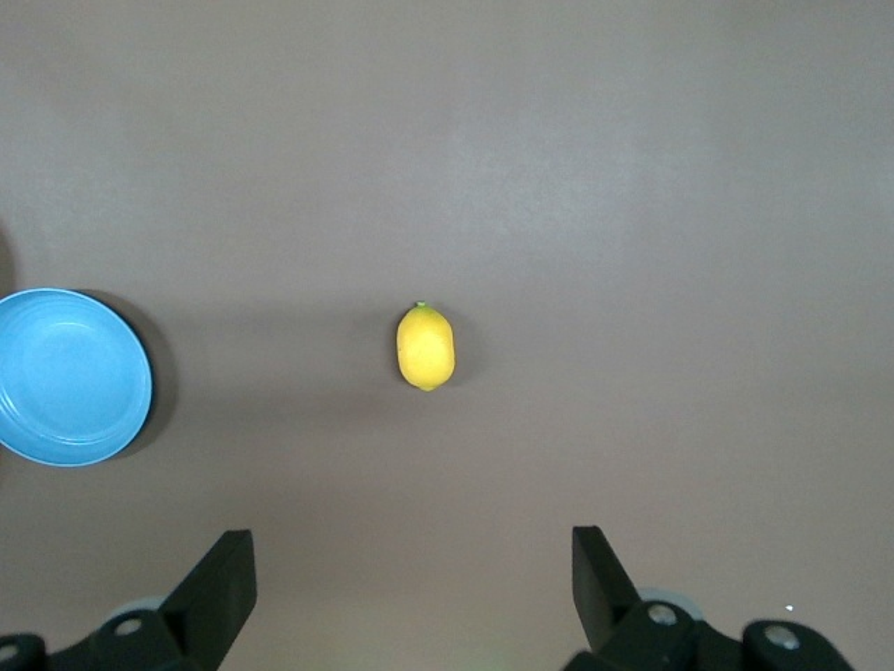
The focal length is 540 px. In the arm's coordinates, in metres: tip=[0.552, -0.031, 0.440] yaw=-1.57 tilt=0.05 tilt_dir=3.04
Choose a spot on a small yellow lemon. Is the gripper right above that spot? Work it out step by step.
Small yellow lemon: pixel (425, 347)
Where the gripper would land: (437, 335)
Gap right in the image: about -0.012 m
Gap up in the image: about -0.012 m
Image right, in the arm's axes = (cos(yaw), sin(yaw)) = (cos(-1.57), sin(-1.57)) = (0.001, -1.000)
Image up, in the arm's axes = (-sin(yaw), cos(yaw)) = (1.000, 0.001)
Move = gap right * image right + gap up * image up = -0.012 * (0.001, -1.000) + (-0.012) * (1.000, 0.001) = (-0.012, 0.012) m
Target = tip + move = (0.552, -0.031) + (-0.012, 0.012) = (0.540, -0.019) m
Distance to move = sqrt((-0.012)^2 + 0.012^2) = 0.017 m
Lined up (within 0.02 m)? 0.017 < 0.02, so yes
